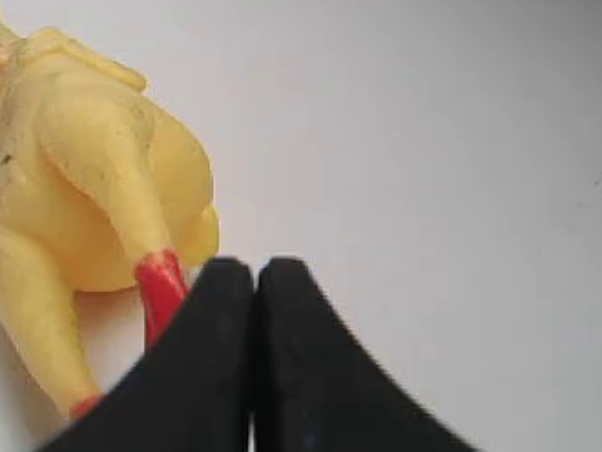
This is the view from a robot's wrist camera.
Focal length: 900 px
Guess how far the rubber chicken near (75, 174) is from the lens. I need it in meters.
Approx. 0.307 m.
Compared to the surface at (22, 46), how much farther from the lens is the surface at (500, 197), in meters?
Approx. 0.080 m.
From where this photo was taken, how far away is the surface at (39, 192), in meters?
Approx. 0.318 m.
Out of the surface at (93, 150) and the surface at (263, 99), which is closer in?
The surface at (93, 150).
How far away does the surface at (148, 126) sit from the point where this was shot, in meters?
Approx. 0.329 m.
Depth estimate for the surface at (422, 314), please. I need it in meters.
Approx. 0.383 m.
